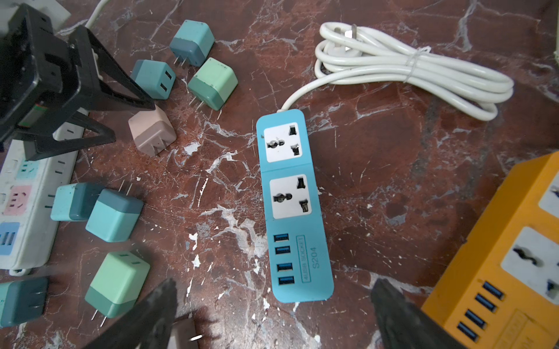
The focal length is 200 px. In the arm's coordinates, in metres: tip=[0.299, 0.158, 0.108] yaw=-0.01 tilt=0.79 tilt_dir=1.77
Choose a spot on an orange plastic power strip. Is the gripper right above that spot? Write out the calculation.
Orange plastic power strip: at (499, 272)
Where the gripper would land: (291, 269)
Gap right in the image ~ 0.144 m
Gap up in the image ~ 0.002 m
Image right, in the arm's axes = (cos(yaw), sin(yaw)) = (cos(-0.01), sin(-0.01)) = (1.000, -0.010)
Image up, in the arm's axes = (-sin(yaw), cos(yaw)) = (0.010, 1.000)
Move = gap right * image right + gap up * image up = 0.144 * (1.000, -0.010) + 0.002 * (0.010, 1.000) = (0.144, 0.001) m
New position = tip + move = (0.299, 0.158) + (0.144, 0.001) = (0.443, 0.159) m
Length of the move = sqrt(0.144**2 + 0.001**2) = 0.144 m
Lined up (within 0.02 m)? 0.144 >= 0.02, so no
